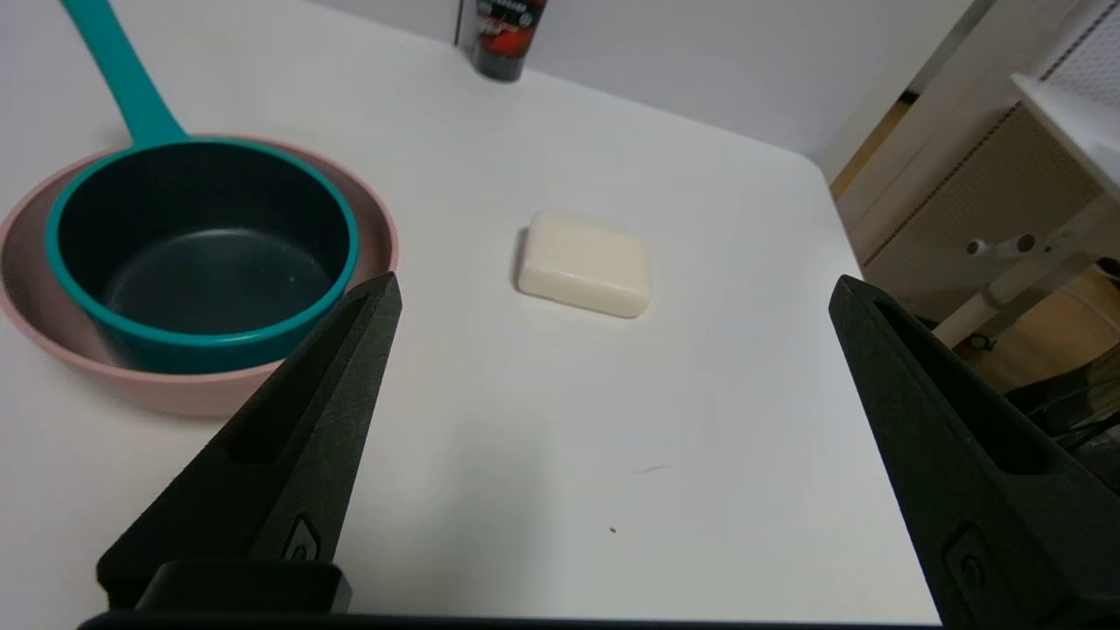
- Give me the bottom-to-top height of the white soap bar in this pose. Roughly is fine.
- approximately 3 cm
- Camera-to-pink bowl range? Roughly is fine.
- approximately 22 cm
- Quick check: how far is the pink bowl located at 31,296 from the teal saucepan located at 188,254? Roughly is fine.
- approximately 8 cm
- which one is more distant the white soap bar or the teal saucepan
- the white soap bar
